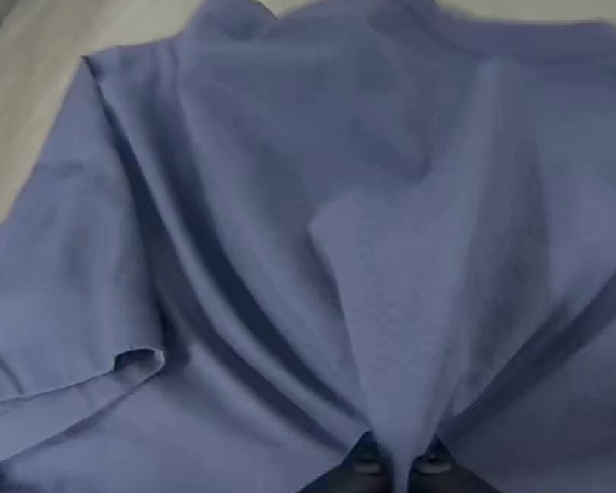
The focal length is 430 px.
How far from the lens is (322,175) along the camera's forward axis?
0.509 ft

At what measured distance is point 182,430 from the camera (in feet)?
0.494

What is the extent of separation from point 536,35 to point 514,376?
149 millimetres

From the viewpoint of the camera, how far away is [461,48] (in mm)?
166

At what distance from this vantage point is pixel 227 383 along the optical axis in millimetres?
151

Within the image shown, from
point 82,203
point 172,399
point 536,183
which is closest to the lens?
point 536,183

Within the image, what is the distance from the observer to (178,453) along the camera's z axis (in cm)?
15.0

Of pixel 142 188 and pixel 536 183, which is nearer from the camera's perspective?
pixel 536 183

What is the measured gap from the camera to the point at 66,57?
10.14 inches

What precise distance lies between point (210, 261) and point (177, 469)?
0.266 ft

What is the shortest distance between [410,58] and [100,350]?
0.558 ft

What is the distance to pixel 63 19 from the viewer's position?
293 millimetres

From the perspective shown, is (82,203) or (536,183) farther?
(82,203)

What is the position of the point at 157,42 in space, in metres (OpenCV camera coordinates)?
(-0.091, -0.114, 0.223)

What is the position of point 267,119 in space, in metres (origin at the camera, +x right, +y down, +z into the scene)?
(-0.017, -0.050, 0.167)

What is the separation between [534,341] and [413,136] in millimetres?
84

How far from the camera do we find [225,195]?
0.532 ft

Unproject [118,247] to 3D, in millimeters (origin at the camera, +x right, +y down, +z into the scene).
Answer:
(-78, 0, 168)

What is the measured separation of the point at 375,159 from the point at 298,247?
4.2 cm

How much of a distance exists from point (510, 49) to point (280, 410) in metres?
0.173

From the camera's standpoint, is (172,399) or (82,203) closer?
(172,399)

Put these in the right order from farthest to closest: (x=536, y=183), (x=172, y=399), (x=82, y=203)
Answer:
(x=82, y=203)
(x=172, y=399)
(x=536, y=183)

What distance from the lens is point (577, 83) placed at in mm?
141
